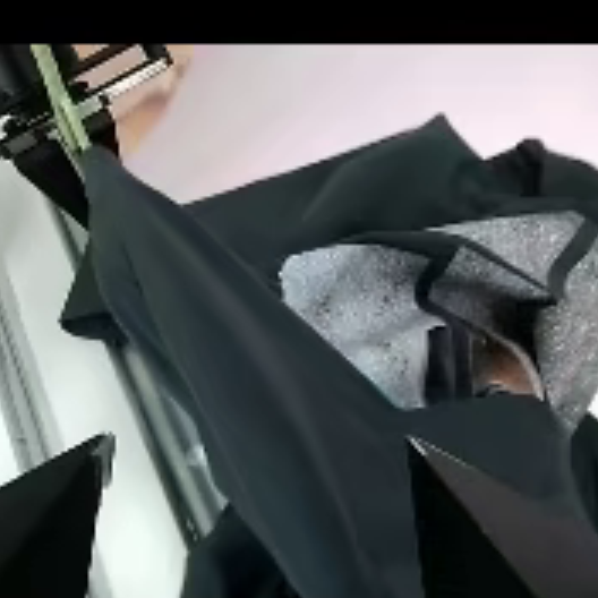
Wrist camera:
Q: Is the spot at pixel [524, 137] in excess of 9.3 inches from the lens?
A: Yes.
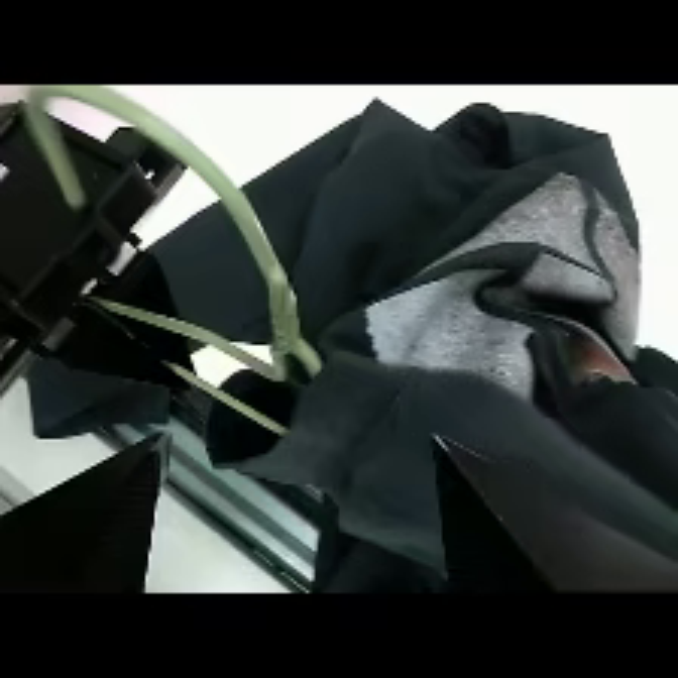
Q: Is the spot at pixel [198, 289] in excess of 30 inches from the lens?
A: No.
